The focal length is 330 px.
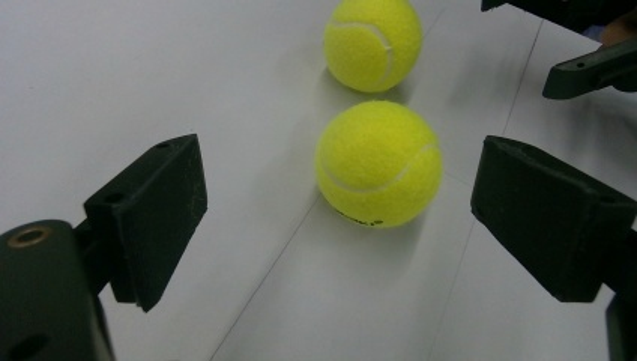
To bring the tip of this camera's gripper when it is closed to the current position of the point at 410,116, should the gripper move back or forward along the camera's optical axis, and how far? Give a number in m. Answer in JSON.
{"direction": "forward", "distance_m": 0.051}

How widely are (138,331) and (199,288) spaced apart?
1.22 inches

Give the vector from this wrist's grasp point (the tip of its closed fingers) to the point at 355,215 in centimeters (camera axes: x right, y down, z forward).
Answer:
(1.4, 2.2, 5.4)

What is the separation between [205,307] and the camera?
15.9 cm

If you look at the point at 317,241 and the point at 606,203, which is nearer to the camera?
the point at 606,203

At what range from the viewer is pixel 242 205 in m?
0.188

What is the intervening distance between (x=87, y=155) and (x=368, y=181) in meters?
0.160

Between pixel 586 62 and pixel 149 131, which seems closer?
pixel 586 62

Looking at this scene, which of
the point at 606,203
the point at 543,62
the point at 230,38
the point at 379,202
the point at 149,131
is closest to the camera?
the point at 606,203

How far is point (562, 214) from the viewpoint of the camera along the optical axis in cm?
6.9

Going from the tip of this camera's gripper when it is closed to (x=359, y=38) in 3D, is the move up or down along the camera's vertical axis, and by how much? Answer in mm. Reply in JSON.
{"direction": "up", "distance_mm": 82}

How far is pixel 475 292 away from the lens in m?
0.186

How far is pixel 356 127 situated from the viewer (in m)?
0.153

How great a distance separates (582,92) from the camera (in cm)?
17.3

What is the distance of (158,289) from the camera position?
0.074 metres

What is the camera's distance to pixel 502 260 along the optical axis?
7.82 inches

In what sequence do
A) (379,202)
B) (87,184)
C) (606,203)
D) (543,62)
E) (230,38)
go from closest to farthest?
1. (606,203)
2. (379,202)
3. (87,184)
4. (230,38)
5. (543,62)

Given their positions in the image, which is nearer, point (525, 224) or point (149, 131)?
point (525, 224)

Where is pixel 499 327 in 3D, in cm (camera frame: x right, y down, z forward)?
(10.0, 8.1, 17.9)

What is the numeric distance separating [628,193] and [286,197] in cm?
25.9

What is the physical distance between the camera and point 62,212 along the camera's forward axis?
6.62 inches

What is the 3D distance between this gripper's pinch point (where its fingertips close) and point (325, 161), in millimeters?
52

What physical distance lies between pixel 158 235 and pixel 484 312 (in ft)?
0.589

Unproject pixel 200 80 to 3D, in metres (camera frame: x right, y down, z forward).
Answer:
(-0.082, -0.070, 0.227)

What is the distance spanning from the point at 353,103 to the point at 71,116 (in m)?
0.183

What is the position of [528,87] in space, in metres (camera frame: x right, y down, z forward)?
(0.185, -0.082, 0.286)

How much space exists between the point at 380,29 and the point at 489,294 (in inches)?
6.61
